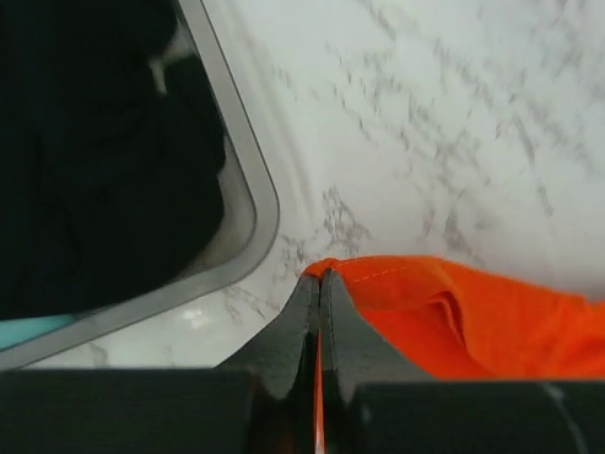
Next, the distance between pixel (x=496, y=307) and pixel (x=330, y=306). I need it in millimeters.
232
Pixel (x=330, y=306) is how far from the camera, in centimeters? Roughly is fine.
11
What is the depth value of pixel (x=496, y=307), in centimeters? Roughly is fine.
31
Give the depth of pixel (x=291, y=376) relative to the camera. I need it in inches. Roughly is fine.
3
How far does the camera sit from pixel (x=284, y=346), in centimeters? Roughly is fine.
9
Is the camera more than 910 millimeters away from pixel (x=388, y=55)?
No
